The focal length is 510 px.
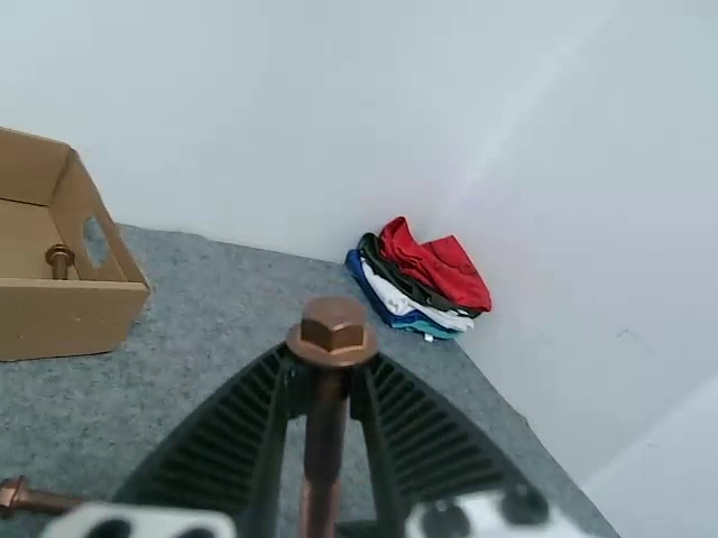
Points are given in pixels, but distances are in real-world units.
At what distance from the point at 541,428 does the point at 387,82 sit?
0.493 metres

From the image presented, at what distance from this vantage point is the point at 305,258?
0.708 metres

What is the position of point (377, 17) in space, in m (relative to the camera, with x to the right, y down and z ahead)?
(0.021, -0.265, 0.536)

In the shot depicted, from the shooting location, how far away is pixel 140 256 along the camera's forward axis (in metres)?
0.496

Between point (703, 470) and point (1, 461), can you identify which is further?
point (703, 470)

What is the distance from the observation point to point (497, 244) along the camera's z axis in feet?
2.486

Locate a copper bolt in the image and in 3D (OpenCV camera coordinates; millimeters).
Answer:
(332,335), at (-6, 16, 120)

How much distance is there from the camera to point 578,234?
0.678 meters

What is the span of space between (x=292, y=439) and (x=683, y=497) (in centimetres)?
46.4

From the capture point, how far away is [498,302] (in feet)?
2.453

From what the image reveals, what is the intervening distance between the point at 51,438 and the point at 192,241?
0.300 meters

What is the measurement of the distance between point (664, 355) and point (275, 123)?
522 mm

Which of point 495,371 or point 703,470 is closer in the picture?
point 703,470

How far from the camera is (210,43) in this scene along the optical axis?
464 mm

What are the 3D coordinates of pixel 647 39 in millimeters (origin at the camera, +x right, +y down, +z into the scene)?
(369, -291, 642)

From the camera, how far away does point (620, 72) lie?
661 millimetres

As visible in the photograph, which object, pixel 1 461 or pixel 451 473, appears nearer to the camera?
pixel 451 473

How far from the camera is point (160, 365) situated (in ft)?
1.306
